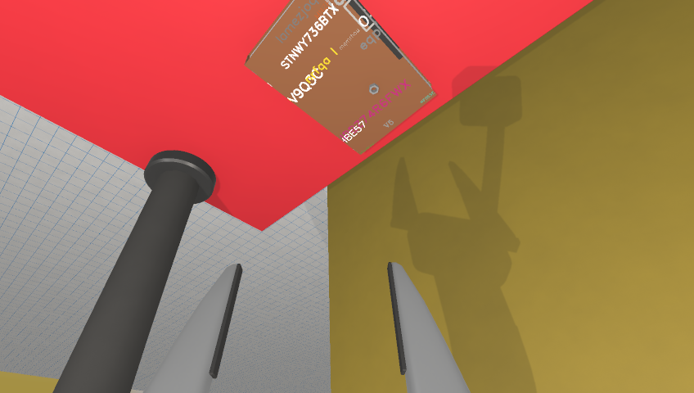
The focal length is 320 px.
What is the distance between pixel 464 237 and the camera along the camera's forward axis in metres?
0.50

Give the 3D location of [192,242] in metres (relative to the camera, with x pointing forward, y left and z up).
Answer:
(1.729, 0.826, -0.248)

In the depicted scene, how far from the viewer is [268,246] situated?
178.9 centimetres

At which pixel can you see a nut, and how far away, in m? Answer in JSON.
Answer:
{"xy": [373, 86], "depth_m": 0.350}

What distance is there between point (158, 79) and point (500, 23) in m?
0.38

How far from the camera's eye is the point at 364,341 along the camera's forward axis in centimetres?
53.1

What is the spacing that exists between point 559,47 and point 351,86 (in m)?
0.44

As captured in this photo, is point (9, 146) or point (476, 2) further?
point (9, 146)

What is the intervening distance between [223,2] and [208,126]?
0.491 ft

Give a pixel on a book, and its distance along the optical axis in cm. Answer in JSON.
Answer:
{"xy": [340, 70], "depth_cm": 34.0}

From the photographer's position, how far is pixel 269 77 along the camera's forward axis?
1.122ft

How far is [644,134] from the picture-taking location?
0.40 m

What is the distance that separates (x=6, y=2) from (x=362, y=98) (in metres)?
0.35

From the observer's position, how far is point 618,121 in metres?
0.43

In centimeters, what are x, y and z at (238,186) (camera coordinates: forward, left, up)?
(48.8, 16.4, 1.5)

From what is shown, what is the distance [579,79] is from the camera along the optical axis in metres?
0.50

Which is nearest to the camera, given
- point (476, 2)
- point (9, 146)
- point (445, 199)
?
point (476, 2)

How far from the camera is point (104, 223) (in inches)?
62.19

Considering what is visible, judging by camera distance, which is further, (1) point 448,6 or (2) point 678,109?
(2) point 678,109
